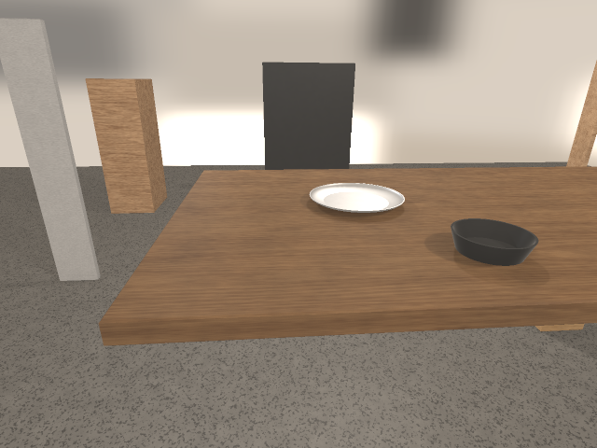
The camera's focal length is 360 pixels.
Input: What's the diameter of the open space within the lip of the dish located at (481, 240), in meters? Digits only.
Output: 0.10
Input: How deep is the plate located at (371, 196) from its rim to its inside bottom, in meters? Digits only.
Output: 0.01
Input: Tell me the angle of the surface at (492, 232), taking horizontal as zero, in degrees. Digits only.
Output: 70
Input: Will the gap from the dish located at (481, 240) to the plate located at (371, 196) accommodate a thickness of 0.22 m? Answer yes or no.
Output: no
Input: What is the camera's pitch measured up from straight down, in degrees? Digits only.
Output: 68
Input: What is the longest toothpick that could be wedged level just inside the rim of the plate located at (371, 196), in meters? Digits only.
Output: 0.17
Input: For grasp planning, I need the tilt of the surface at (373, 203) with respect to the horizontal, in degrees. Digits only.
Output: 0
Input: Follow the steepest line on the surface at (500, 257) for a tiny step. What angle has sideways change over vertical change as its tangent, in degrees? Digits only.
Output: 20
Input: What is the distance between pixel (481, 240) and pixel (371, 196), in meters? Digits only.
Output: 0.24
